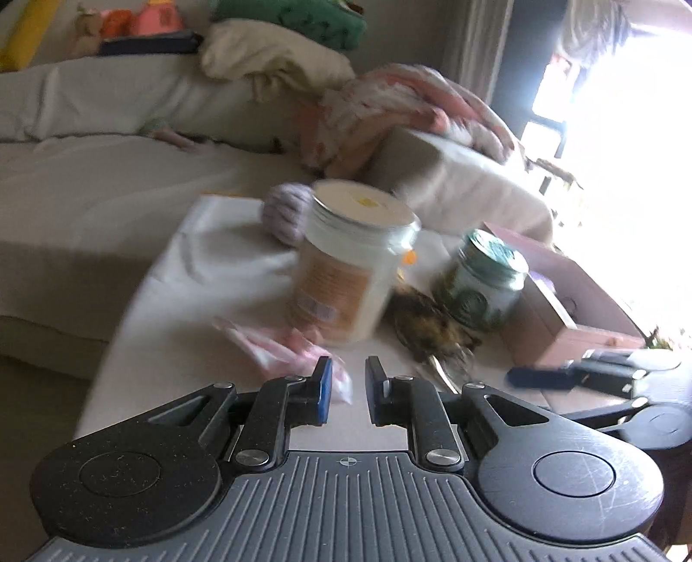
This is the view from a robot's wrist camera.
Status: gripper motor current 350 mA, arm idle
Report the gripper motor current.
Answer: The gripper motor current is 350 mA.
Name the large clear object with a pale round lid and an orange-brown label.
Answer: A jar
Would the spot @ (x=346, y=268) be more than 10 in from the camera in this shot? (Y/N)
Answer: N
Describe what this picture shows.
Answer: A black robotic gripper faces a light-covered table holding jars, a crumpled pink item, a purple ball-like object and a pinkish box, with a beige sofa and a bright window behind.
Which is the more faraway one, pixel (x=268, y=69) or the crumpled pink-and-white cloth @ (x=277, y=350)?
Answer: pixel (x=268, y=69)
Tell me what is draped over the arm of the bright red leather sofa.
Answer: The sofa is beige, not red; a pink-and-white blanket is draped on it.
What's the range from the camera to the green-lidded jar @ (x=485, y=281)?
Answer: ~10.5 in
